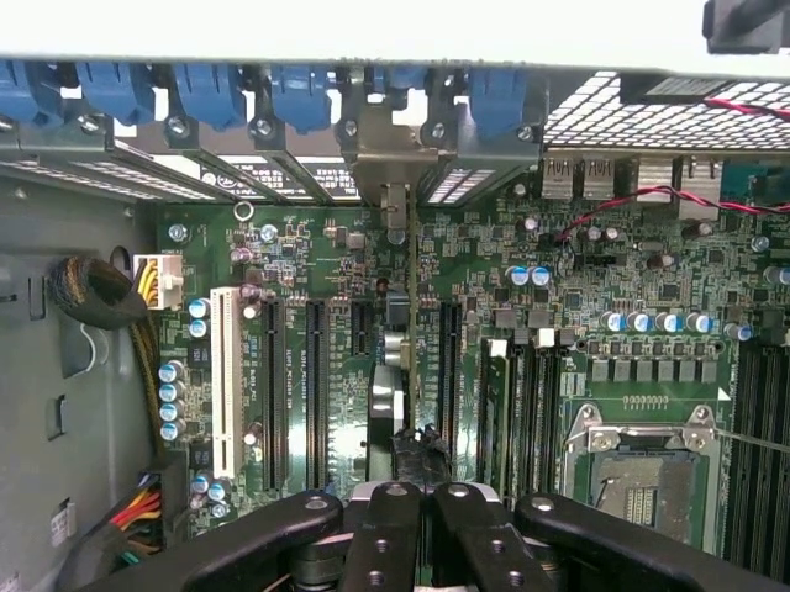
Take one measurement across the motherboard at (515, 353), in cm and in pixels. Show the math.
True size ≈ 27.5 cm
Endpoints: (161, 341), (741, 362)
Apparent size = √((741 − 161)² + (362 − 341)²) = 580 px
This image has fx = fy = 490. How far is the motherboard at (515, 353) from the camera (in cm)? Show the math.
Distance = focal length × true size / apparent size = 490 × 27.5 / 580 = 23.2 cm
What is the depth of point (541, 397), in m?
0.229
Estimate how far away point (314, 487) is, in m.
0.232
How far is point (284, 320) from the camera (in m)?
0.224
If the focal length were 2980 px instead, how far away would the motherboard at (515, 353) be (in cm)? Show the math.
Distance = focal length × true size / apparent size = 2980 × 27.5 / 580 = 141.3 cm
